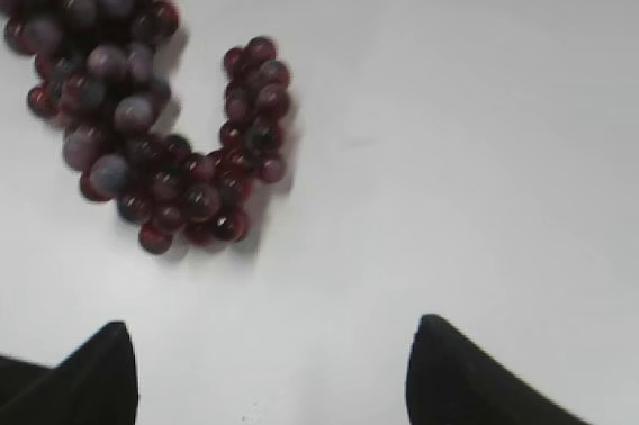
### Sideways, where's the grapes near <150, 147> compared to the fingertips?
Looks like 5.6 cm to the left.

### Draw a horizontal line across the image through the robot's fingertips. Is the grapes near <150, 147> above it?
Yes.

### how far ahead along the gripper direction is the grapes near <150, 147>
I'd say 15.7 cm.

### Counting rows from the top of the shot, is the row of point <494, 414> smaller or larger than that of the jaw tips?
The row number is larger for point <494, 414>.

